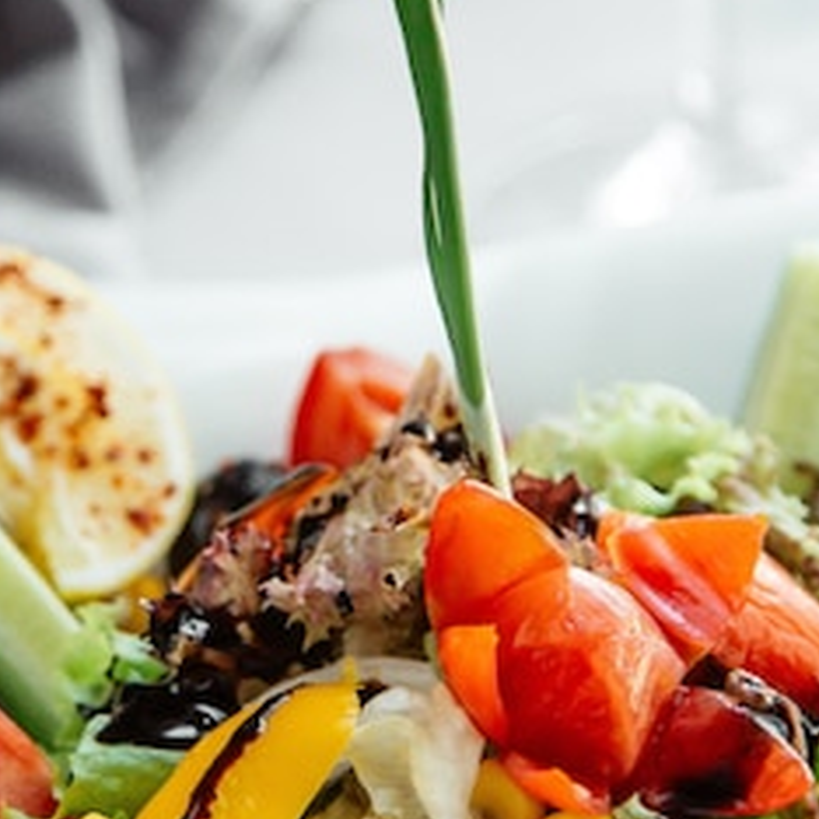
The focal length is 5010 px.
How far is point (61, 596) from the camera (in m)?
0.761
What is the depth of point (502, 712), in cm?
67.6
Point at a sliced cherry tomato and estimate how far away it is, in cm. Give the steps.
Position in the image: (582, 673)
Edge pixels: (551, 568), (614, 789)
Span in pixels = sqrt((614 - 551)^2 + (789 - 568)^2) = 230 px
Actual span ≈ 3.1 cm
Distance = focal length * actual span / span in pixels = 5010 * 3.1 / 230 = 67.5 cm
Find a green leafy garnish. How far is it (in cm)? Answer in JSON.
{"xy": [432, 127], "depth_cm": 65.5}
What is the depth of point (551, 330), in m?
0.801
